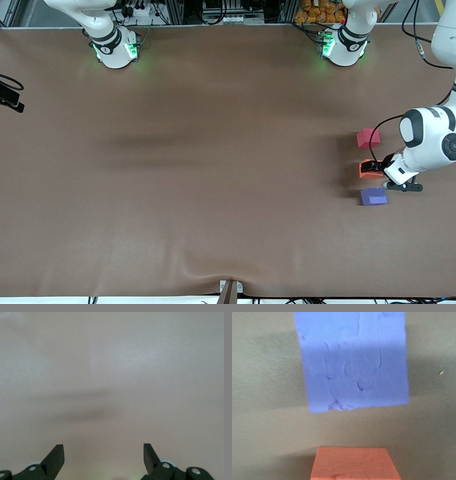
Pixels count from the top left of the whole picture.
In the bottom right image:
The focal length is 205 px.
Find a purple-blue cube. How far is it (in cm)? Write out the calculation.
Position in the image: (352, 356)
Edge pixels: (301, 360), (406, 351)
Size in pixels = √((406 − 301)² + (360 − 351)²) = 105 px
True size ≈ 6.1 cm
Distance from the camera = focal length × true size ÷ size in pixels = 205 × 6.1 ÷ 105 = 11.9 cm
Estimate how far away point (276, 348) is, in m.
0.165
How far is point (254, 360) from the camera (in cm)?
16.5
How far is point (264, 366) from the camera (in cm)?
16.7
